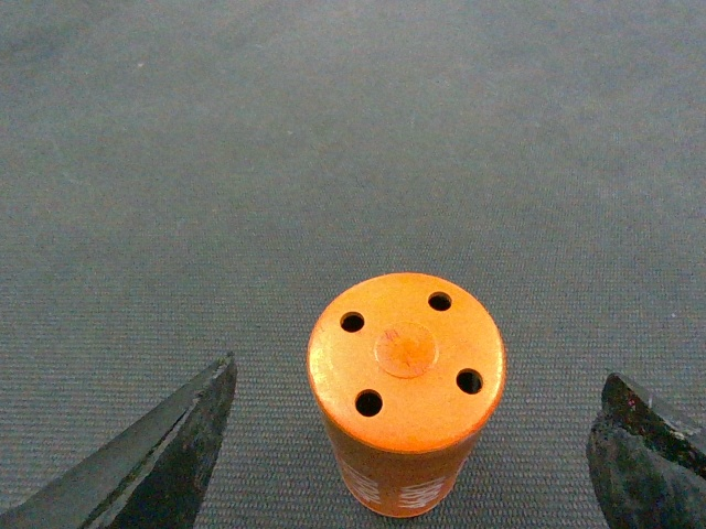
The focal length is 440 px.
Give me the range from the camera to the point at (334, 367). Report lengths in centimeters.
roughly 9.8 centimeters

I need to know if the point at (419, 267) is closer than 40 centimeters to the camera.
yep

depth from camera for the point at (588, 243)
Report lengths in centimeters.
roughly 23.2 centimeters

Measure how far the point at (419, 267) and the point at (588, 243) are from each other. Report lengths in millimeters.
roughly 91 millimeters

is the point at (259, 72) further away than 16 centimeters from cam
yep

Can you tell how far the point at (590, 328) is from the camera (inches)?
roughly 7.8 inches

